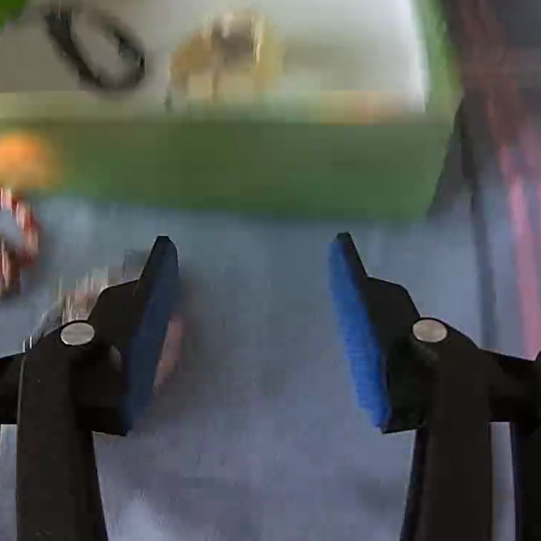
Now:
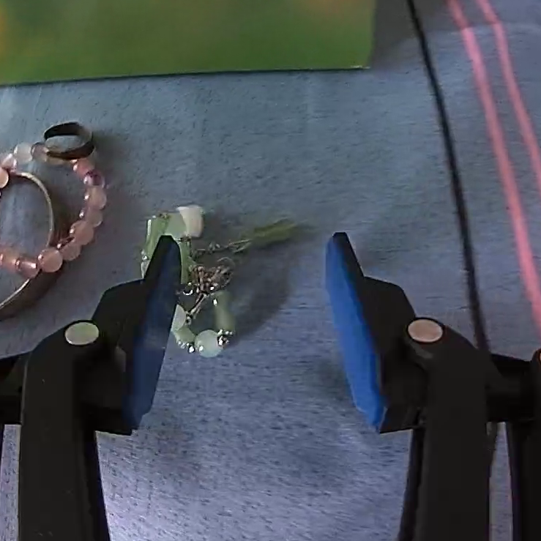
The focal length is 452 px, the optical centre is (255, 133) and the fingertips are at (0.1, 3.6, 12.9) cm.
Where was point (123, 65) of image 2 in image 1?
[198, 199]
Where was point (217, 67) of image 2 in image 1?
[288, 216]
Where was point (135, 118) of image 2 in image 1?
[211, 260]
